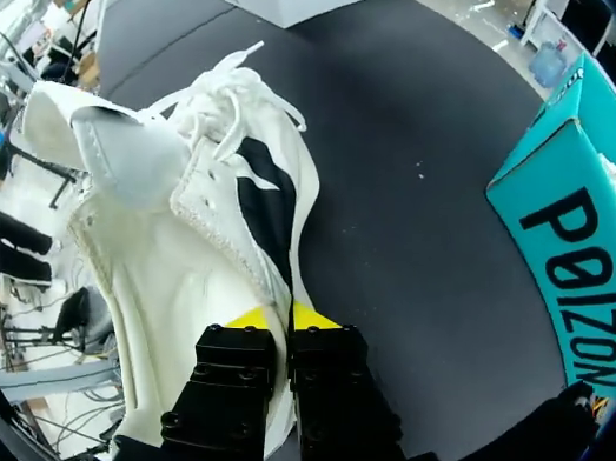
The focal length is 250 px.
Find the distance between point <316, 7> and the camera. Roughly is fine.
Maybe 0.30m.
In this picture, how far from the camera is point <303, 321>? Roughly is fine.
Looks like 0.10m.
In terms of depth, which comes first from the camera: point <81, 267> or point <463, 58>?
Looks like point <463, 58>.
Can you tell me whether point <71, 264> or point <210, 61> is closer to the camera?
Point <210, 61> is nearer.
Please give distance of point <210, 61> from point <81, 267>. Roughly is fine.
roughly 1.59m
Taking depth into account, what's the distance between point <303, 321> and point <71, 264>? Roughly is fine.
Around 1.90m.
